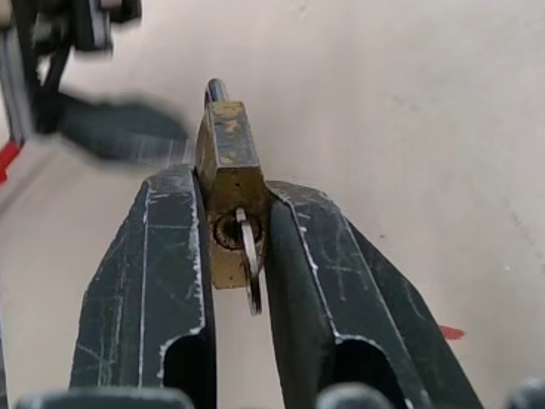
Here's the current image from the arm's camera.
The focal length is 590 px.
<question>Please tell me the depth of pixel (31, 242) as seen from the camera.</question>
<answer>I'd say 30.5 centimeters.</answer>
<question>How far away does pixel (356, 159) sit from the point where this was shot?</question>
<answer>About 23.2 centimeters.</answer>
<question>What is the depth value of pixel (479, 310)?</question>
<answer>The depth is 18.5 centimeters.</answer>
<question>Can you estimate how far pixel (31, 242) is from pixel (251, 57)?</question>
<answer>Roughly 15.3 centimeters in a straight line.</answer>
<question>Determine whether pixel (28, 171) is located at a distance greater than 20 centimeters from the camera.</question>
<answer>yes</answer>
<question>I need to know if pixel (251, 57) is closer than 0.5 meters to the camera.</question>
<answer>yes</answer>
